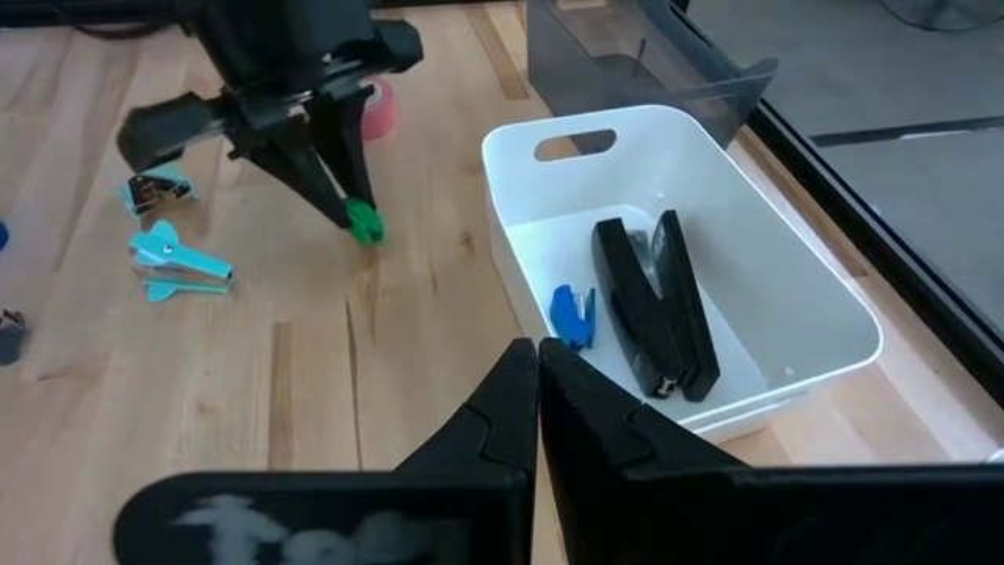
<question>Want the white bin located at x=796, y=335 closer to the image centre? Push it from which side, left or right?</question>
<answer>right</answer>
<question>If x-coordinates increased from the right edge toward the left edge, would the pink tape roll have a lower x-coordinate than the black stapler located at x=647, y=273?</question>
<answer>no</answer>
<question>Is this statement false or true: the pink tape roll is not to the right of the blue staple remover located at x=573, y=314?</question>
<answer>true</answer>
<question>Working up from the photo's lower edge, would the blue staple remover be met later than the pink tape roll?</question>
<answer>no</answer>
